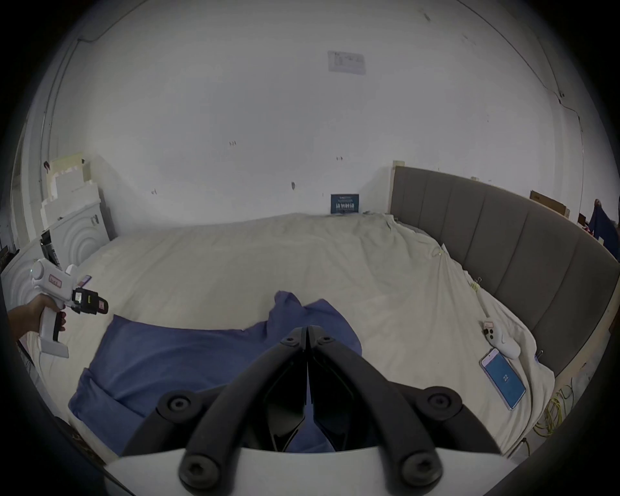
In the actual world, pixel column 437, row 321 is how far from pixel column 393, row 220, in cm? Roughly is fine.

59 cm

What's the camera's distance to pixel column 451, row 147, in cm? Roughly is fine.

95 cm

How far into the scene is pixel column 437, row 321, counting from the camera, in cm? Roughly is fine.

33 cm

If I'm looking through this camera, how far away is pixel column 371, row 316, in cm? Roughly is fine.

38 cm

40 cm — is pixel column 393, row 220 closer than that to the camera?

no

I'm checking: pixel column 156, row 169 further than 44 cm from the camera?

yes

